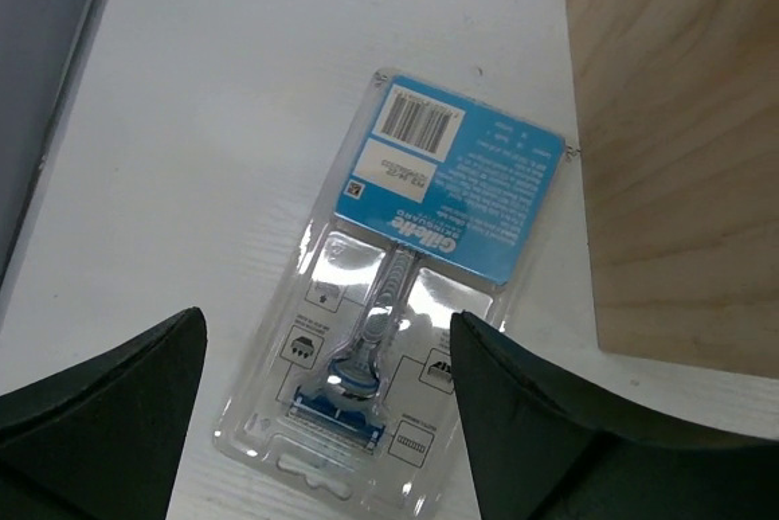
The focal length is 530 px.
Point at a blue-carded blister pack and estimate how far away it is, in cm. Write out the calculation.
Pixel: (341, 407)
Edge pixels: (314, 494), (477, 102)
Size in pixels = sqrt((477 - 314)^2 + (494 - 102)^2) = 425 px
Real size ≈ 18.9 cm
Distance = focal length * real size / size in pixels = 530 * 18.9 / 425 = 23.6 cm
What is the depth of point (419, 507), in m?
0.23
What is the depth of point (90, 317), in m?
0.25
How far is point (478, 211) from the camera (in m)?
0.23
